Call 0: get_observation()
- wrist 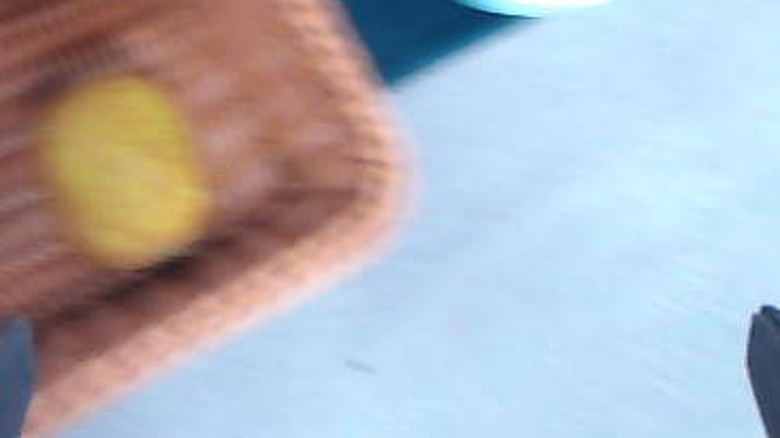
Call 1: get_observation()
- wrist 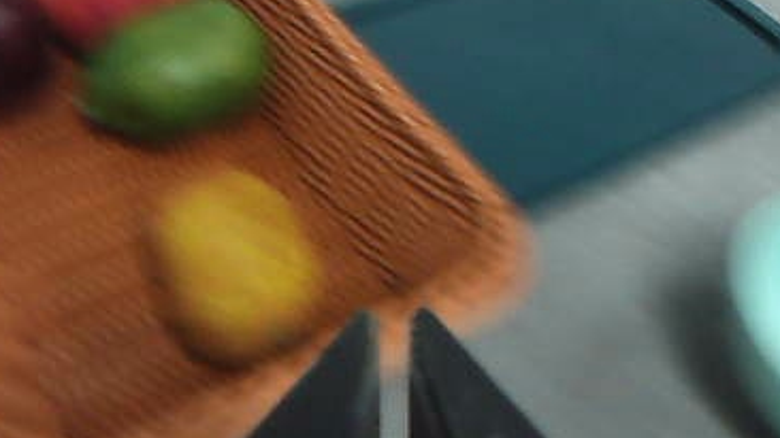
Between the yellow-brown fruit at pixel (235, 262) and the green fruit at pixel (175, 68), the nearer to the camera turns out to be the yellow-brown fruit.
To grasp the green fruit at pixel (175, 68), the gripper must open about 52 mm.
